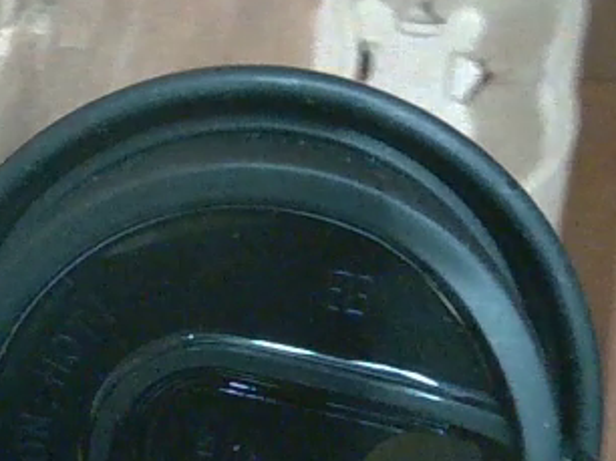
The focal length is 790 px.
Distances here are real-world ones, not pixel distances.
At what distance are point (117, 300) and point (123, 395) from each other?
0.034ft

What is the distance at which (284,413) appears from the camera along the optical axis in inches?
3.42

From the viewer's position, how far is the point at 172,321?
0.08m

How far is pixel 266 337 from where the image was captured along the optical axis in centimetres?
8.5

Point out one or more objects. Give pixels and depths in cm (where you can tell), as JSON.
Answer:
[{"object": "round black plastic lid", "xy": [252, 379], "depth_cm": 8.5}, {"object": "tan moulded-pulp two-hollow cup carrier", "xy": [453, 45]}]

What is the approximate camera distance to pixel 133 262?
0.08 metres

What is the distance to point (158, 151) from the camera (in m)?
0.09

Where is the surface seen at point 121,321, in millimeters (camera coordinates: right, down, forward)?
(-20, 10, 84)

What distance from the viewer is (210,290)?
84 mm

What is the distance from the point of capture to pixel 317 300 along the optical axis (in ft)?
0.28

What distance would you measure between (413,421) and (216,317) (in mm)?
24

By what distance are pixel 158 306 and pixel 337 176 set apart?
2.4cm

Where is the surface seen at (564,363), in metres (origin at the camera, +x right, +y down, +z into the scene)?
(0.030, 0.016, 0.098)

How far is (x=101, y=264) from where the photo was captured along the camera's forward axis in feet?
0.27
